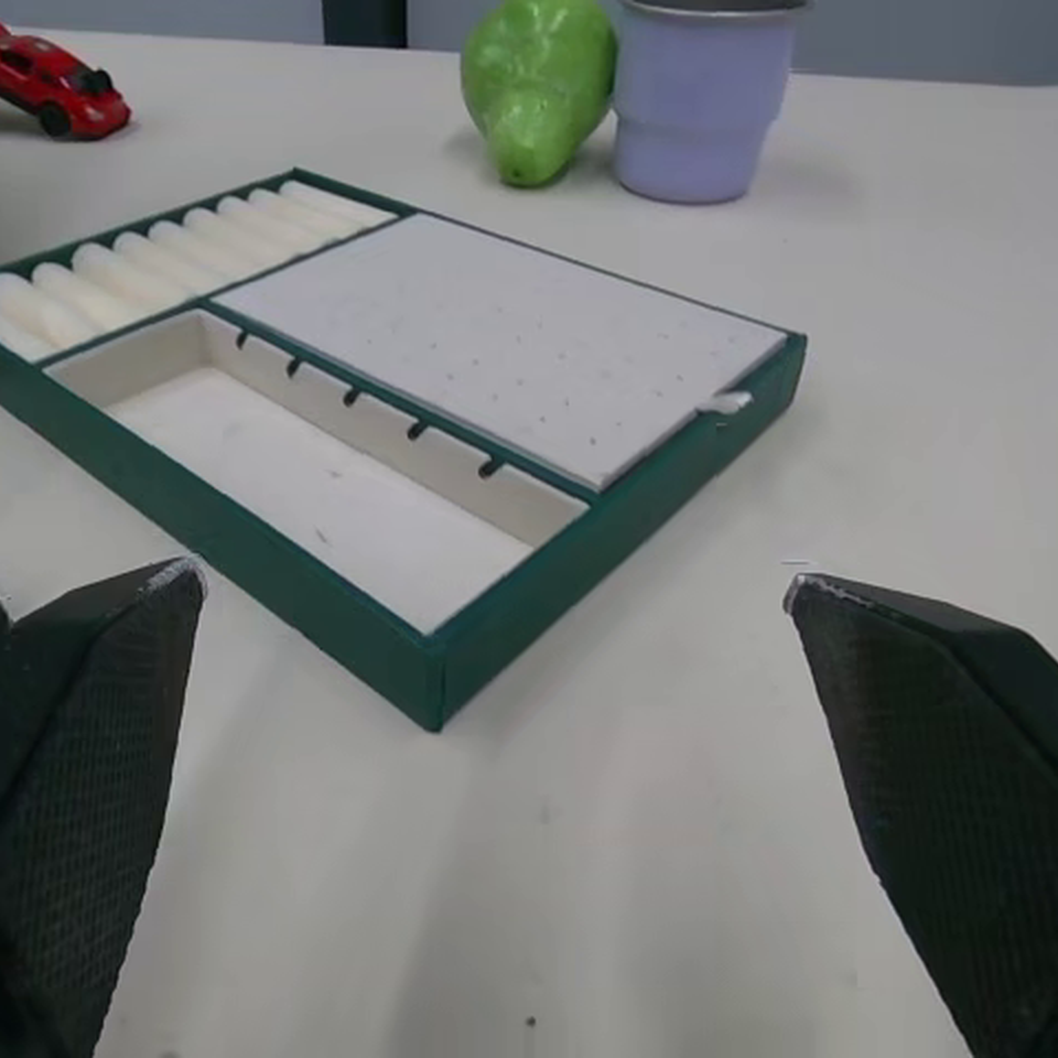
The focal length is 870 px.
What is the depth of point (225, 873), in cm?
14.1
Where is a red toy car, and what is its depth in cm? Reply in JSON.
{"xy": [38, 80], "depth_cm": 42.7}
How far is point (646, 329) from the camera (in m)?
0.240
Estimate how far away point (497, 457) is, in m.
0.196
